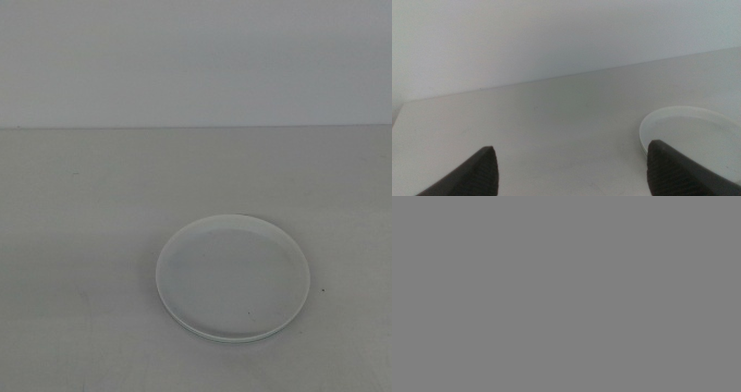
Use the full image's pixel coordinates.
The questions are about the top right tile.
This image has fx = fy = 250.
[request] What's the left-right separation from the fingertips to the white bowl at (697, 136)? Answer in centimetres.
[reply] Right by 24.3 cm
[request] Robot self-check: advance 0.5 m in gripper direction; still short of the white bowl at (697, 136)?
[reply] No
